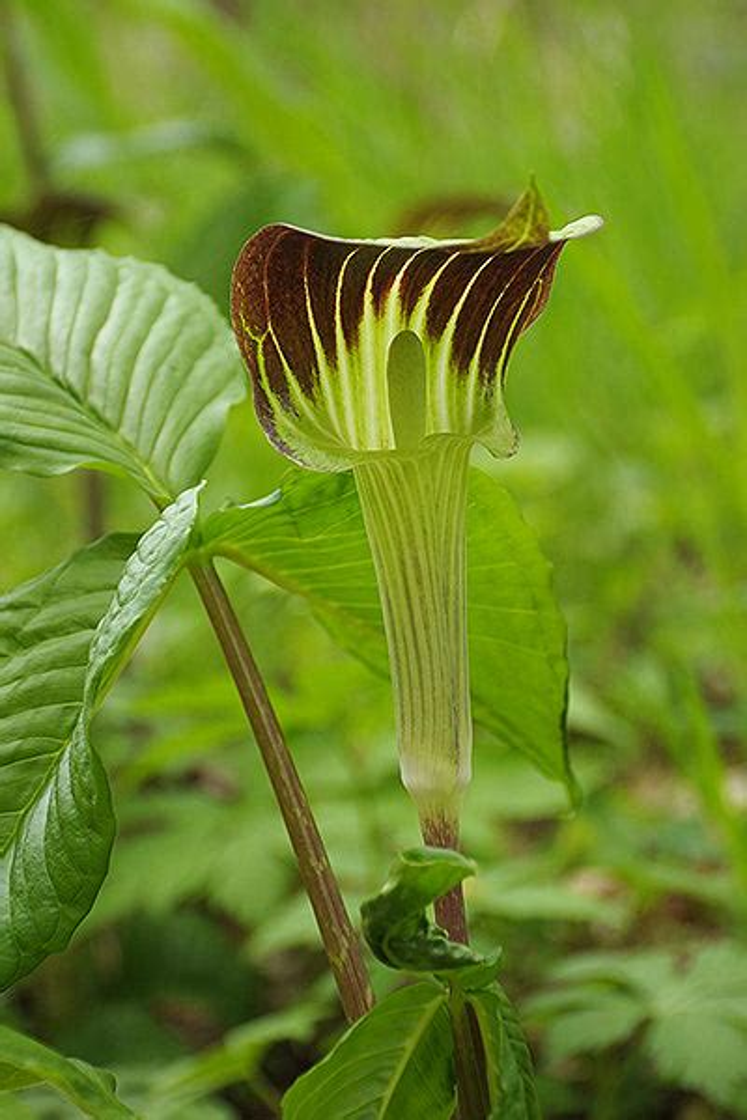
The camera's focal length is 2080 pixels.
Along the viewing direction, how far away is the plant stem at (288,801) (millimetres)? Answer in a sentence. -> Seen from the camera, the plant stem at (288,801) lies at a depth of 341 mm.
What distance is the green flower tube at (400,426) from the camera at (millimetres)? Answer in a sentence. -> From the viewpoint of this photo, the green flower tube at (400,426) is 316 mm away.
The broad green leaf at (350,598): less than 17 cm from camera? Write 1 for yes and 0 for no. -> 0
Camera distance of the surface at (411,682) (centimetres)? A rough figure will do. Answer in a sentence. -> From the lens, the surface at (411,682) is about 32 cm away.
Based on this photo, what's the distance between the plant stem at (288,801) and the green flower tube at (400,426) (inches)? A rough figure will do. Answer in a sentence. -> The distance of the plant stem at (288,801) from the green flower tube at (400,426) is about 3 in.
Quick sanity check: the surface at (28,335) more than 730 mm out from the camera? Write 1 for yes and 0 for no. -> 0
